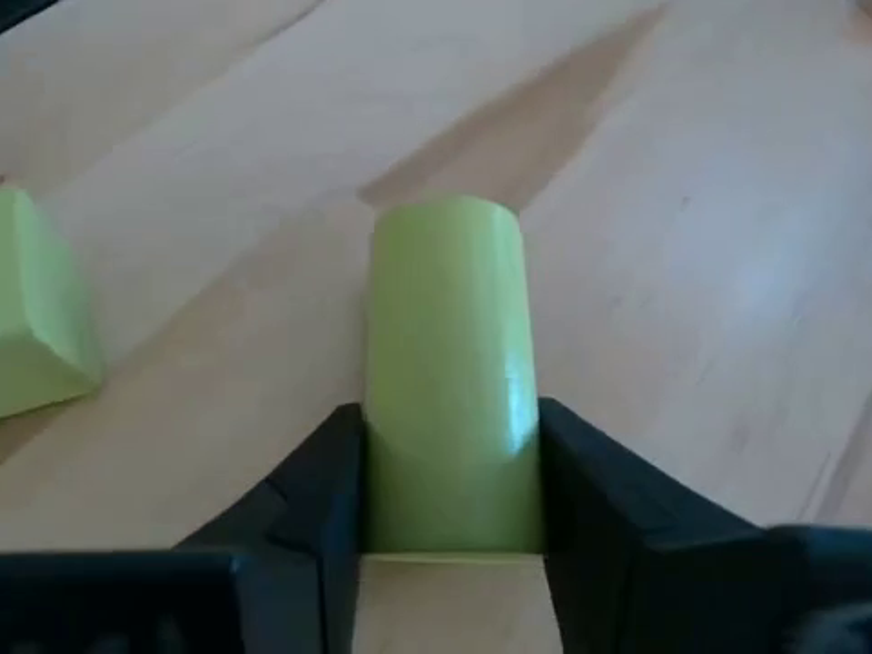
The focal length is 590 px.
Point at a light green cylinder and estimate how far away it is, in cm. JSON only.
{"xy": [453, 415], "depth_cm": 9.0}
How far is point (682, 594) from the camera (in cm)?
5.5
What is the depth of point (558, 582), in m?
0.084
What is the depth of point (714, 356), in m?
0.128
